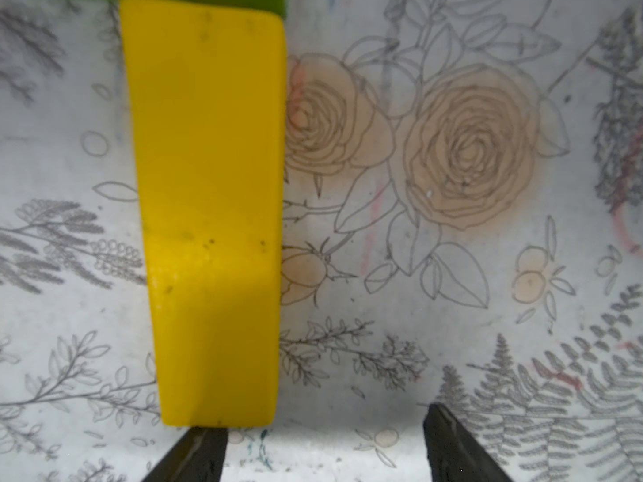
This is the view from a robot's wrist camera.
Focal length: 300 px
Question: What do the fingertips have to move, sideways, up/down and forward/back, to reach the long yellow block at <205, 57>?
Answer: left: 23 mm, then up: 93 mm, then forward: 2 mm

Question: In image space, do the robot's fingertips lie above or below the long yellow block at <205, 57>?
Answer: below

